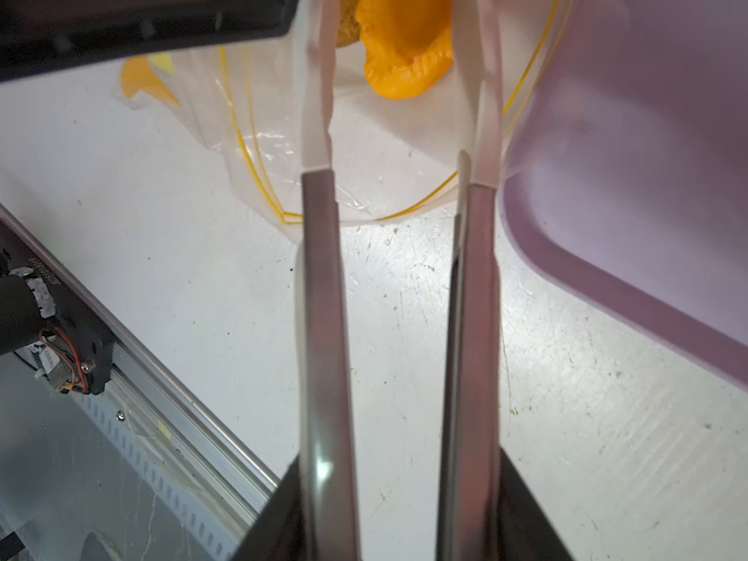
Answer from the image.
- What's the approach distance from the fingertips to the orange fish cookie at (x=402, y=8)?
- 109 millimeters
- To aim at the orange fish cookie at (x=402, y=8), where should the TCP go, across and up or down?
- Left 3 millimeters and up 87 millimeters
